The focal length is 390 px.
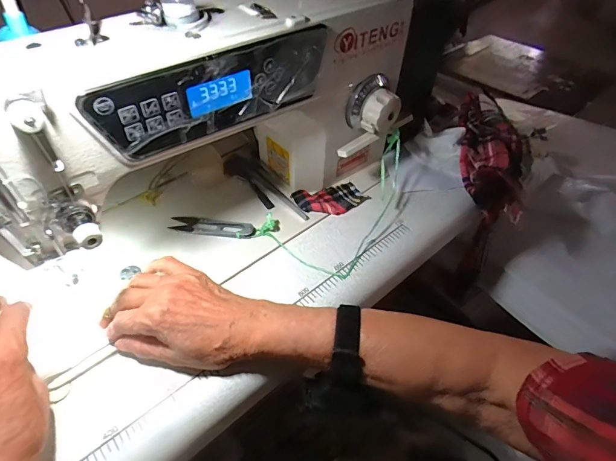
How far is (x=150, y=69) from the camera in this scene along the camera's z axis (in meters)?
0.266

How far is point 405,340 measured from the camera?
315mm

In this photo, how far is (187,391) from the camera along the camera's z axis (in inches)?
12.82

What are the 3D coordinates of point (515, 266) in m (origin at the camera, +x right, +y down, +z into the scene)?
(0.325, 0.056, 0.605)

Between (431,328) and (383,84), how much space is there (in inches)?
10.44

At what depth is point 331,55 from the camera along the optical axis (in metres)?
0.360

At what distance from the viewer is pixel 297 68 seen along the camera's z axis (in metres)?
0.336

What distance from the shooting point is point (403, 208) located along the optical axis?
1.526ft

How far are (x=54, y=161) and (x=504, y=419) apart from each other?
37.4cm

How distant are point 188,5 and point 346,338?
289 mm

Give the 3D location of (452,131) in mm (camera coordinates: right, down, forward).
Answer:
(189, -129, 505)

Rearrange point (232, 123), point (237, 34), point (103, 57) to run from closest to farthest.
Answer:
point (103, 57) → point (237, 34) → point (232, 123)

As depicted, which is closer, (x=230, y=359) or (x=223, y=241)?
(x=230, y=359)

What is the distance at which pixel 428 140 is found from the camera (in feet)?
1.688

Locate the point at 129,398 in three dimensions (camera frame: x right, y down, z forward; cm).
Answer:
(-14.9, 14.0, 32.1)

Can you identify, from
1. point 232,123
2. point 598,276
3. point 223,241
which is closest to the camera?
point 232,123

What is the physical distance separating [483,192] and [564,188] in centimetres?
18.2

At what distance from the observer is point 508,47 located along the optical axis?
4.296ft

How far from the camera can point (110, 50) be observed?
0.265m

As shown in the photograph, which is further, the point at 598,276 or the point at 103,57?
the point at 598,276

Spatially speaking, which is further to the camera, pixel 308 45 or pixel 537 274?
pixel 537 274

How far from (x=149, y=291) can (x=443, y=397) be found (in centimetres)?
26.1

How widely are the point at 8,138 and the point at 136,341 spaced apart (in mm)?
179
